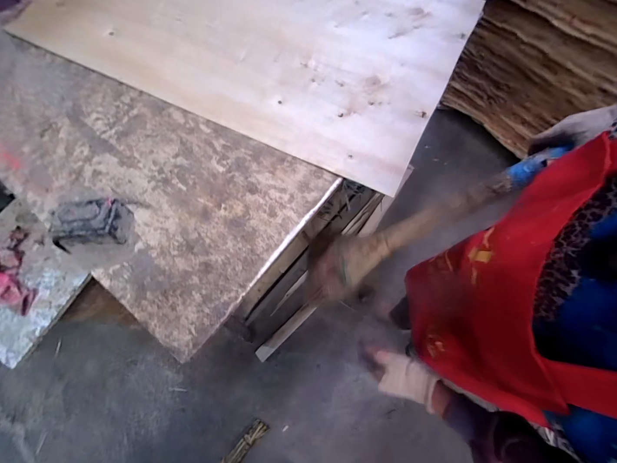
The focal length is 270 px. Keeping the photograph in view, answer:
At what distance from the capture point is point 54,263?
0.870 meters

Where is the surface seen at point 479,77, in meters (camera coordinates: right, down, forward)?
(0.788, -0.706, 1.244)

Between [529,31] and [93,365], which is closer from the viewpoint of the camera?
[529,31]

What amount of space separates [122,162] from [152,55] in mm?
326

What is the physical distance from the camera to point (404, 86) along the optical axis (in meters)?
0.662

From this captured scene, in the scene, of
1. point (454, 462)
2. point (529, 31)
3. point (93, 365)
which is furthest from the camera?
point (93, 365)

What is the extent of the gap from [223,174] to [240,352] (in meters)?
0.894

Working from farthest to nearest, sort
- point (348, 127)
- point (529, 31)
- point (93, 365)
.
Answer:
1. point (93, 365)
2. point (529, 31)
3. point (348, 127)

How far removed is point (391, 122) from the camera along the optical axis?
2.080 ft

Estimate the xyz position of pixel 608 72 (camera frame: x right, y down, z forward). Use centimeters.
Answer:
(91.5, -48.4, 82.6)

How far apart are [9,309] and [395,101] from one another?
1250 millimetres

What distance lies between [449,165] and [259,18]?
3.530ft

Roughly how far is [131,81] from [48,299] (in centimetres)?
70.1

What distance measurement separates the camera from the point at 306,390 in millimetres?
1153

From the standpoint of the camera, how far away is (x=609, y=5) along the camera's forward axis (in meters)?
0.726

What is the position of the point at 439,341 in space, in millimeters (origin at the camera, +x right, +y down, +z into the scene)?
(284, 237, 585)

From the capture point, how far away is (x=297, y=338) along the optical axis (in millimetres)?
1205

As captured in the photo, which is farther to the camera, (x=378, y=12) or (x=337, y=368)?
(x=337, y=368)

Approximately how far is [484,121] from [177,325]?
1546mm

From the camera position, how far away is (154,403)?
1181 mm

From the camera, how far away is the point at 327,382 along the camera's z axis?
1.163m

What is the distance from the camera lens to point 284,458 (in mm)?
1061

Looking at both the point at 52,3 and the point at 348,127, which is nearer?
the point at 348,127
